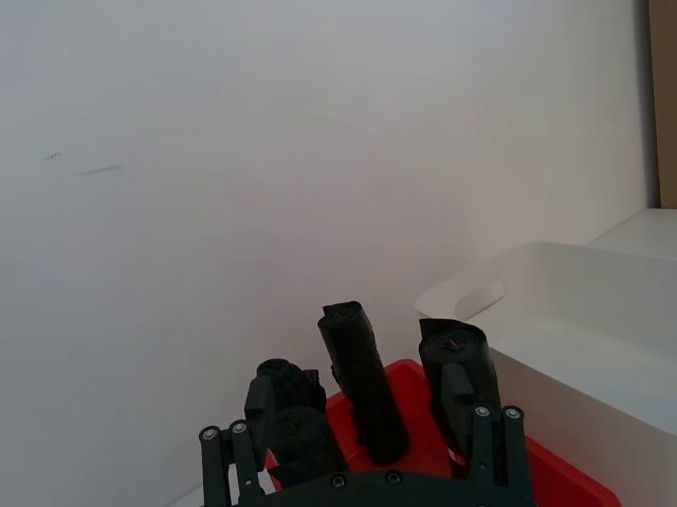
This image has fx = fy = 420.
Question: Please report the distance between the lens and point <318, 87>.
Answer: 463 mm

Question: Looking at this photo, would you say point <17, 184> is nearer to the camera than point <308, 290>?
Answer: yes

Question: Estimate the distance between the camera and point <621, 301>.
Answer: 439 mm

Question: Need depth of point <28, 89> from the camera.
Answer: 349 mm

Question: From where this photo was taken, how far away is point <275, 191>?
Answer: 456 mm

Question: If I'm looking through this camera, how far away is point <548, 488>?
Answer: 307 mm

